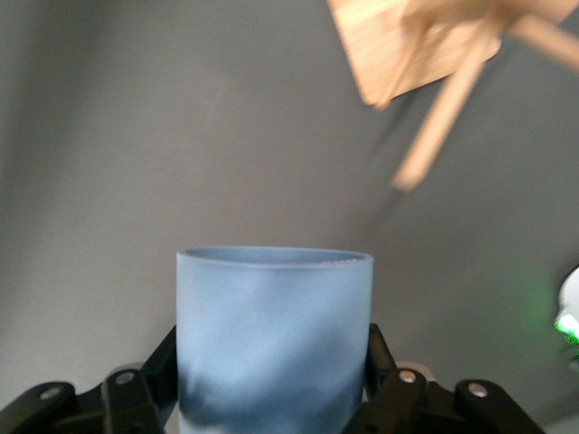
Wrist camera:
Q1. Please determine whether point (531, 288) is closer to the camera than the cup located at (274, 330). (Y/N)
A1. N.

Q2. Find the distance between point (373, 378) and the camera.
A2. Judging by eye, point (373, 378) is 12.6 centimeters from the camera.

Q3. How much is the distance from point (373, 378) to the cup located at (274, 330)?
A3. Straight-line distance, point (373, 378) to the cup located at (274, 330): 4.0 centimeters.

